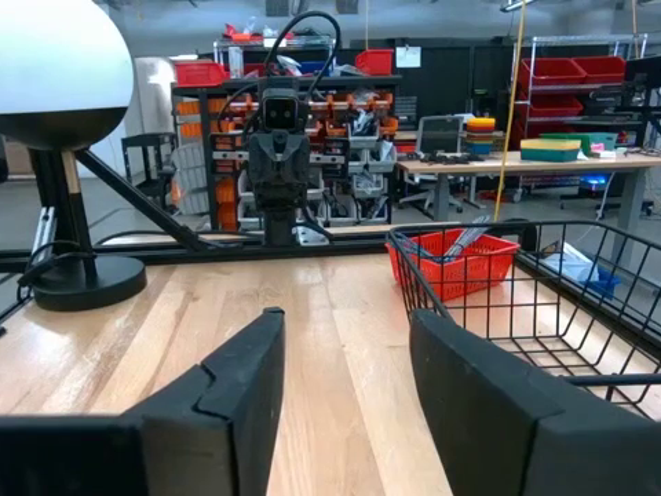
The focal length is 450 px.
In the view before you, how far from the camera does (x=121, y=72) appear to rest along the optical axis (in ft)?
1.811

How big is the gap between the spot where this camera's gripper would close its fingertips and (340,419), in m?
0.293

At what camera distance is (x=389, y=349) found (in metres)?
0.485

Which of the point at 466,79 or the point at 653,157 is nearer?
the point at 653,157

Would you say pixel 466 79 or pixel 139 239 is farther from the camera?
pixel 466 79

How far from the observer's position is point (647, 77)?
366.1 centimetres

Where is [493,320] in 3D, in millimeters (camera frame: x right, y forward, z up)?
(195, 549, -87)

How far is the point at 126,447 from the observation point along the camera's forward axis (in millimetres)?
34

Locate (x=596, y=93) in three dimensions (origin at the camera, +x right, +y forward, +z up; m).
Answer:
(2.186, 3.799, 1.276)

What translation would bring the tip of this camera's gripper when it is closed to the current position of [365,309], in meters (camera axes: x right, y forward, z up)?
(0.040, 0.469, -0.060)

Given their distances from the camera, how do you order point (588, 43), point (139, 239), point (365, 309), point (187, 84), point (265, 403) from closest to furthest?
point (265, 403) < point (365, 309) < point (139, 239) < point (187, 84) < point (588, 43)

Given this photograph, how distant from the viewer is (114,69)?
0.544 m

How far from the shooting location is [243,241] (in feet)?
2.640

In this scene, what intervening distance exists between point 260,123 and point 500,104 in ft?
13.295

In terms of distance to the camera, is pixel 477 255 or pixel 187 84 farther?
pixel 187 84

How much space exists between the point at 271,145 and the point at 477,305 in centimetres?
33.9

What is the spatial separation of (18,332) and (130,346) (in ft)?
0.519

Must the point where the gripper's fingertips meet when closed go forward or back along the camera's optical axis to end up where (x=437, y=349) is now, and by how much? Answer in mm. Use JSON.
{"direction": "back", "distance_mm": 21}

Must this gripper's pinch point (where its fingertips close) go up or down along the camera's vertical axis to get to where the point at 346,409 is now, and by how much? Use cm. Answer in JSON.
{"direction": "down", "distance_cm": 12.1}

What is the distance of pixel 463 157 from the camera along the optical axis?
9.128 ft

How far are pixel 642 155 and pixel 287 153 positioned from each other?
2903mm

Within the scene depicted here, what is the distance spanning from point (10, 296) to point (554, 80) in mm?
4293

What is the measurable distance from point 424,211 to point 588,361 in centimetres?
325.0

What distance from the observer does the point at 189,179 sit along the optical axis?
3.021 metres

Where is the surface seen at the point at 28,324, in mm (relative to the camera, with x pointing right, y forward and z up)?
(-385, 542, -97)

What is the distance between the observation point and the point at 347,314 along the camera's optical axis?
56.2 cm

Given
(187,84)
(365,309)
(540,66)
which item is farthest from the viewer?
(540,66)
